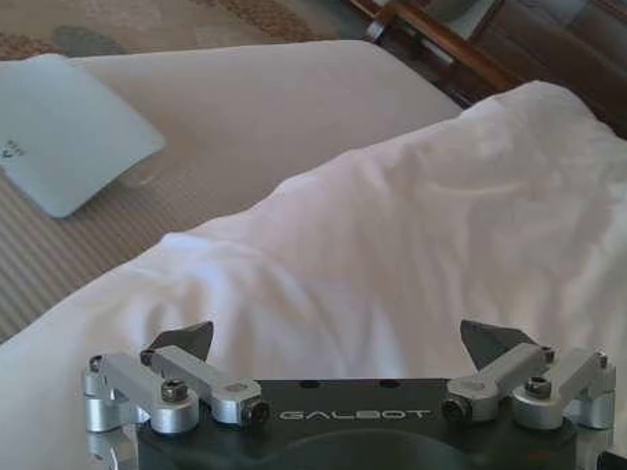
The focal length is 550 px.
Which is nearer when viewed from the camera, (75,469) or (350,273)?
(75,469)

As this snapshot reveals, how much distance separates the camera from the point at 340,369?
335 mm

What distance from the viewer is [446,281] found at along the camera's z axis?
18.54 inches

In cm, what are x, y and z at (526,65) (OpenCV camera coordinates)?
(110.4, -87.7, 278.2)

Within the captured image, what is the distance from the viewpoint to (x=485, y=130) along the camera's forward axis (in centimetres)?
80.4

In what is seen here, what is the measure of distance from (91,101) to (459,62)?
1.26 meters

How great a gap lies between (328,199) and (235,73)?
25.32 inches

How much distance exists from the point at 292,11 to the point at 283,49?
1841 millimetres

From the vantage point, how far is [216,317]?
0.970 feet

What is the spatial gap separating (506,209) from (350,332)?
38.1cm

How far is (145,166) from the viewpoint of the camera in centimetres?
66.3

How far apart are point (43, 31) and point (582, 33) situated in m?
2.39

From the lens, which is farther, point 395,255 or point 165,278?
point 395,255

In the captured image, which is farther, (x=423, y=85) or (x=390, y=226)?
(x=423, y=85)

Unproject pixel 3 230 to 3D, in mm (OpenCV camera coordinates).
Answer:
(-286, -5, 497)

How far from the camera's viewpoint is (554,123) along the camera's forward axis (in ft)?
3.80

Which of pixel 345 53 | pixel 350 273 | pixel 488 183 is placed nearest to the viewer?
pixel 350 273

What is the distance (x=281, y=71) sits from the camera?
1.10 meters

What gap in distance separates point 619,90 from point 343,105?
2.10 m

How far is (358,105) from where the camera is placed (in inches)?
46.12

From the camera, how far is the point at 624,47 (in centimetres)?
254.7

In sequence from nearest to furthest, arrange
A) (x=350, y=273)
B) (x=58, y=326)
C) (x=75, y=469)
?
(x=75, y=469) < (x=58, y=326) < (x=350, y=273)

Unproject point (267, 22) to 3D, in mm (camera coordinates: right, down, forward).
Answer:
(-224, -1023, 2573)
